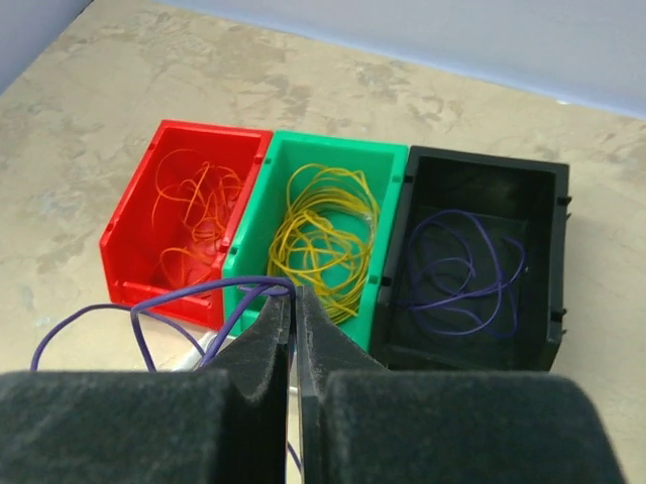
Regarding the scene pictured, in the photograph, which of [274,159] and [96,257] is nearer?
[274,159]

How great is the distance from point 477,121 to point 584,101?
0.110 meters

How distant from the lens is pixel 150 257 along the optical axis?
0.422 m

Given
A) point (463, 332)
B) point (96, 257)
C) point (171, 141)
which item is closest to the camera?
point (463, 332)

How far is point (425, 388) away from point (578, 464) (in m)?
0.011

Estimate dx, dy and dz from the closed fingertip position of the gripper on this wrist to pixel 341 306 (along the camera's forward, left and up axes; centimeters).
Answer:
(23.1, -2.6, -3.8)

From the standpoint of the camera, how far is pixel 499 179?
14.37 inches

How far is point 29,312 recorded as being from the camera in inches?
17.29

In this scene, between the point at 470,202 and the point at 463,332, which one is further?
the point at 470,202

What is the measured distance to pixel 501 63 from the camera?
1.572 feet

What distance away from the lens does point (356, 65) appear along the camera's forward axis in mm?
532

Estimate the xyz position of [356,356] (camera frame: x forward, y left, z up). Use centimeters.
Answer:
(8.6, -0.6, -2.2)

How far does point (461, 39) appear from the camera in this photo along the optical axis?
0.479 meters

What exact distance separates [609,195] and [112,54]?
0.637 metres

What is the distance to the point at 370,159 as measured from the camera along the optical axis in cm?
38.0

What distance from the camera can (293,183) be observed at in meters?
0.414

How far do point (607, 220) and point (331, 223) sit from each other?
24.6 cm

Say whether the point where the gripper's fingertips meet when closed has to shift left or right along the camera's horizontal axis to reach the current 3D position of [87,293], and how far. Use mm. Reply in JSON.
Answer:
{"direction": "left", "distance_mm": 235}

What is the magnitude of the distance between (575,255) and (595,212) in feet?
0.161

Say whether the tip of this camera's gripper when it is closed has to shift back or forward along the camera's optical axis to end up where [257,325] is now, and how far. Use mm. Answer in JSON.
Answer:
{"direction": "back", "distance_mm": 45}

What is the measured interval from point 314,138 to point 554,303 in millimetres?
227

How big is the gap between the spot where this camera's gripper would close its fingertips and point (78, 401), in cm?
11.8

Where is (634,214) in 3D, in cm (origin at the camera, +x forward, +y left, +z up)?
(40.1, -27.5, 2.4)

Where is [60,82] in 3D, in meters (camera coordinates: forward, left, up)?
(0.602, 0.375, 0.228)

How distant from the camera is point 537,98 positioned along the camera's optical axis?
0.472 meters

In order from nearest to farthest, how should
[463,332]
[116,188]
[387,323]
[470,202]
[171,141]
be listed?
[387,323] < [463,332] < [470,202] < [171,141] < [116,188]

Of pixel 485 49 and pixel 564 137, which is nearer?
pixel 564 137
